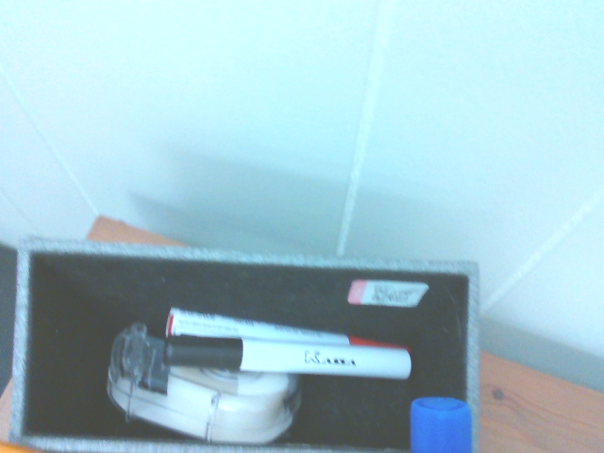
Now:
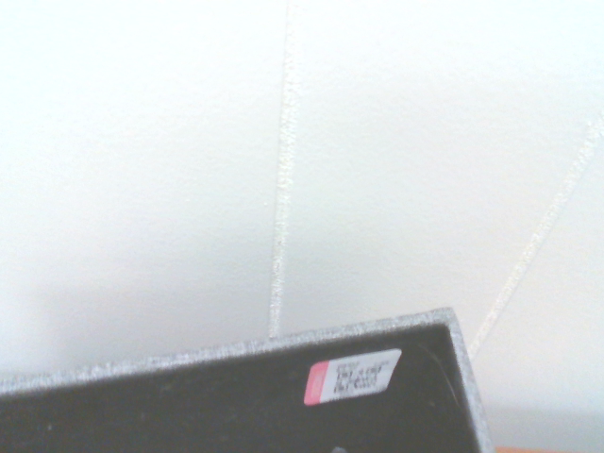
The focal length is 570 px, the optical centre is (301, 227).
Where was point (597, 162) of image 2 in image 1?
out of view
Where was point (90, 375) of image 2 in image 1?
[192, 255]
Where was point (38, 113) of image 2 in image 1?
[178, 30]
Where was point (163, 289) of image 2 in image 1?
[261, 172]
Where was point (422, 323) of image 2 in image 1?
[447, 271]
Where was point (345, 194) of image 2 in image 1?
[420, 143]
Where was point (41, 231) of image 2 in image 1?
[172, 111]
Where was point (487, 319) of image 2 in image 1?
[529, 260]
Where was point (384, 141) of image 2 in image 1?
[461, 112]
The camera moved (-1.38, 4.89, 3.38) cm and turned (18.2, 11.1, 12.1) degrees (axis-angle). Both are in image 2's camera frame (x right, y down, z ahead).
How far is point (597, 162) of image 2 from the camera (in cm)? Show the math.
In image 1: out of view, so can't triangulate
Depth by eye ~ 19.3 cm
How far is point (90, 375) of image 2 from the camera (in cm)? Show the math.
In image 1: (192, 255)
Lens distortion: small
Corrected for the turn = (192, 255) rotated by (-18.2, -11.1, -12.1) degrees = (88, 492)
Disparity in y = 492 - 375 = 117 px
Pixels from centre = 492 - 227 = 265 px
Depth = (focal length * move down - pixels from centre * move ahead) / disparity = (570 * 4.89 - 265 * 3.38) / 117 = (2787.3 - 895.7) / 117 = 1891.6 / 117 = 16.2 cm
